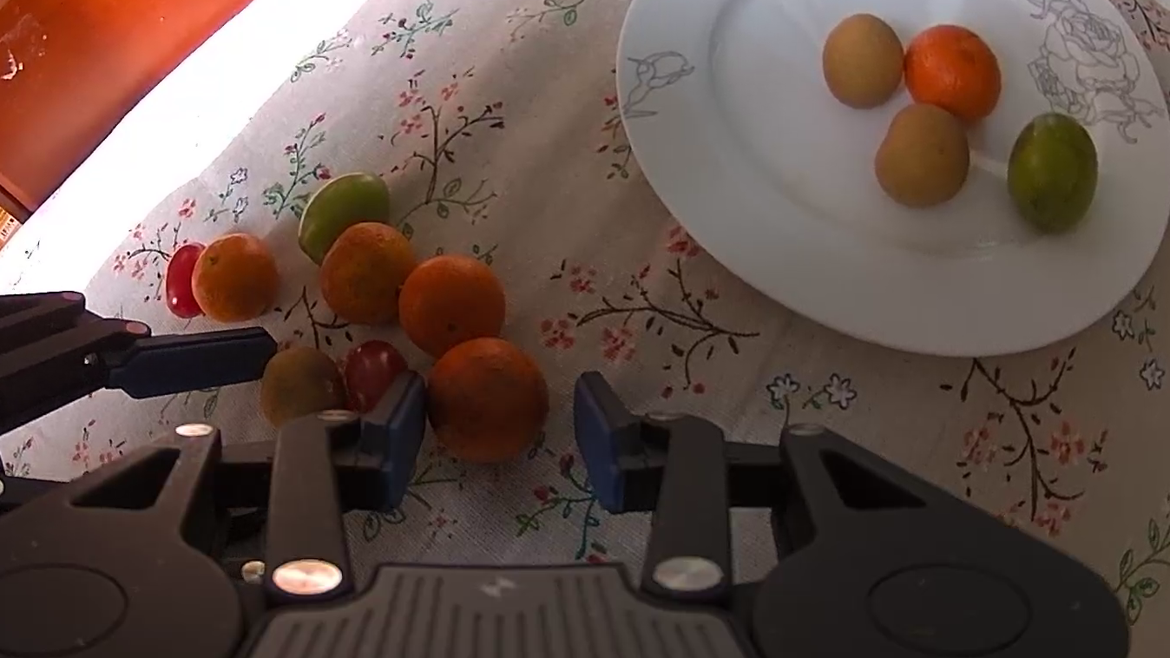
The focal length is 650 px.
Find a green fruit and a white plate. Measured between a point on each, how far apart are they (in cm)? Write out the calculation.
Green fruit: pixel (358, 198), depth ≈ 21.1 cm
White plate: pixel (739, 135), depth ≈ 18.9 cm
Difference in the image plane ≈ 12.2 cm
Depth difference = 21.1 - 18.9 = 2.2 cm
Total distance = √(difference in the image plane² + depth difference²) = √(12.2² + 2.2²) = 12.4 cm
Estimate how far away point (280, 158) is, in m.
0.267
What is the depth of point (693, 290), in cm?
17.5
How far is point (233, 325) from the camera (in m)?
0.222
